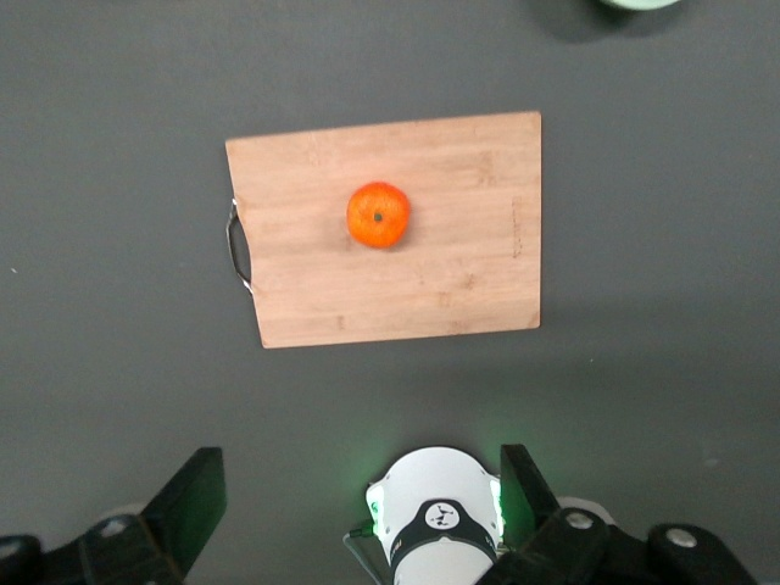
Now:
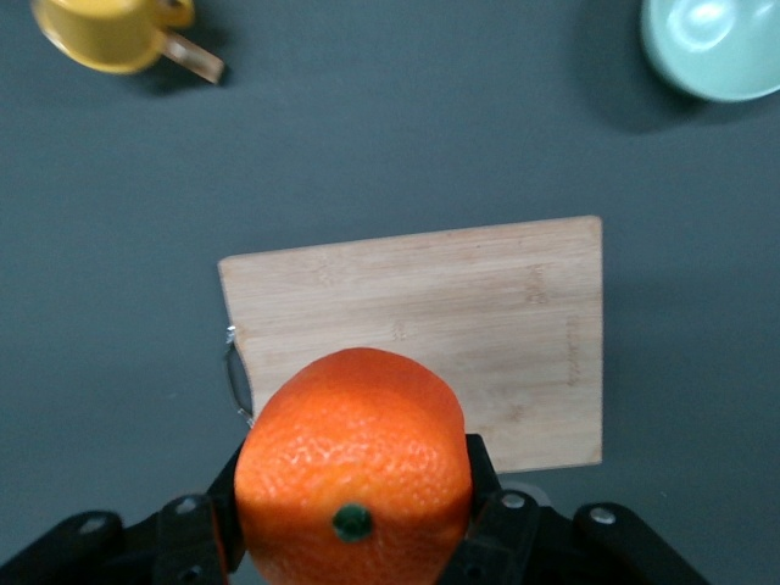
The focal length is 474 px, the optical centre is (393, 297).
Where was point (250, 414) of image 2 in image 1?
[247, 280]
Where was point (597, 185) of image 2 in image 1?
[539, 86]
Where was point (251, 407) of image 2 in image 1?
[249, 272]
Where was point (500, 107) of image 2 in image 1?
[460, 16]
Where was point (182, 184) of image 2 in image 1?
[194, 75]
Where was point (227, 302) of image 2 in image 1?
[231, 178]
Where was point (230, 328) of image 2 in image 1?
[233, 201]
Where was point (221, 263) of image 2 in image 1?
[227, 143]
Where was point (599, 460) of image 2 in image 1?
[537, 324]
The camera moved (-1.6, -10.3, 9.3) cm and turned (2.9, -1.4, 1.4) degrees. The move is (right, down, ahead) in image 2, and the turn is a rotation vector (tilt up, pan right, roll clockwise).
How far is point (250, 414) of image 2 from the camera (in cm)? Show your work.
Same point in image 1: (247, 280)
Lens distortion: small
Corrected for the turn = (247, 280) rotated by (-2.9, 1.4, -1.4) degrees = (260, 307)
Disparity in y = 307 − 414 = -107 px
Pixels from centre = 307 − 297 = 10 px
Depth = (focal length × move down − pixels from centre × move ahead) ÷ disparity = (474 × (-10.3) − 10 × 9.3) ÷ (-107) = (-4882.2 − 93) ÷ (-107) = -4975.2 ÷ (-107) = 46.5 cm
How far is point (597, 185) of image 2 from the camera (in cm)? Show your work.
Same point in image 1: (539, 86)
Lens distortion: small
Corrected for the turn = (539, 86) rotated by (-2.9, 1.4, -1.4) degrees = (544, 109)
Disparity in y = 109 − 185 = -76 px
Pixels from centre = 109 − 297 = -188 px
Depth = (focal length × move down − pixels from centre × move ahead) ÷ disparity = (474 × (-10.3) − (-188) × 9.3) ÷ (-76) = (-4882.2 − (-1748.4)) ÷ (-76) = -3133.8 ÷ (-76) = 41.2 cm
